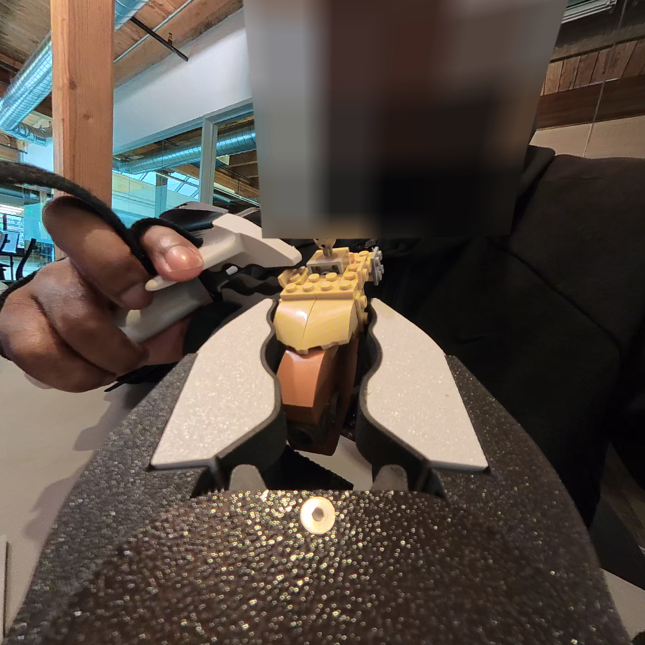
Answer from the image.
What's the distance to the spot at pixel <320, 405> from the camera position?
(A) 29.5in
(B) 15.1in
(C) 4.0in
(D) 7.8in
C
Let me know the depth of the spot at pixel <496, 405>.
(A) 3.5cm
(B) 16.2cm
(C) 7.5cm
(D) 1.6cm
C
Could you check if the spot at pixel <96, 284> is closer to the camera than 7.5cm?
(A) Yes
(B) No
B
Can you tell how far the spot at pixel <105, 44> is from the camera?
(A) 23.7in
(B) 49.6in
B
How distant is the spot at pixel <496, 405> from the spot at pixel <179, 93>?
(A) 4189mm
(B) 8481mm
A
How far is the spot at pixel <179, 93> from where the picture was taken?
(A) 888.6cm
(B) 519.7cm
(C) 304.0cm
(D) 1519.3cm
C
